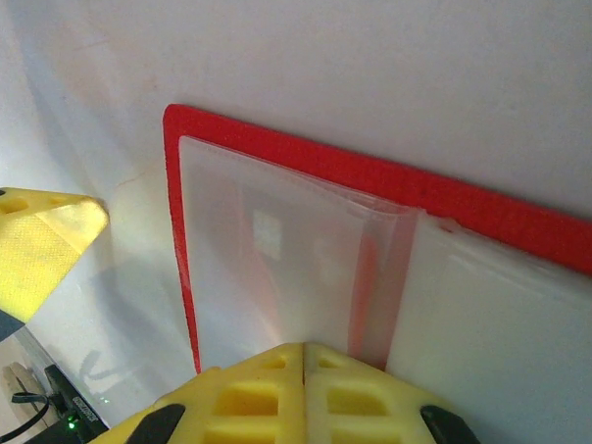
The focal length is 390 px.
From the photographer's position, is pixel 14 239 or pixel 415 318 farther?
pixel 14 239

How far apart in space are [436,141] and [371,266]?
0.027 meters

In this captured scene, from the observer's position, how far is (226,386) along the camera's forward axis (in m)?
0.071

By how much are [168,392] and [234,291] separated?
117 millimetres

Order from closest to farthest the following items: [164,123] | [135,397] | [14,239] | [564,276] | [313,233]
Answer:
[564,276] → [313,233] → [164,123] → [14,239] → [135,397]

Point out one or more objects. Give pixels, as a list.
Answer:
- clear pocket (280,274)

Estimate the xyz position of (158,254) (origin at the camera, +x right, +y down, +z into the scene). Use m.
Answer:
(-0.052, 0.012, 0.144)

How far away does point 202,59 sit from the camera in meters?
0.091

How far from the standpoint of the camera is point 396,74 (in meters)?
0.061

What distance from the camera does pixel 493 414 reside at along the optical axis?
0.068 meters

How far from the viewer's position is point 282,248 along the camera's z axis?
91 millimetres

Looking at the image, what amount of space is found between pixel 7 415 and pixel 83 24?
702 millimetres

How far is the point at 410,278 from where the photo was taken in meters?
0.070

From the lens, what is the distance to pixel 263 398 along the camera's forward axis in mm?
73

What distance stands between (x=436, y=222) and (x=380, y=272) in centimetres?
1.6

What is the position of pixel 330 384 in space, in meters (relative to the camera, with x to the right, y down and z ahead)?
(0.006, 0.030, 0.071)

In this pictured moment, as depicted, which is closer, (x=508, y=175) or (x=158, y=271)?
(x=508, y=175)

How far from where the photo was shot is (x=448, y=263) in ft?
0.210
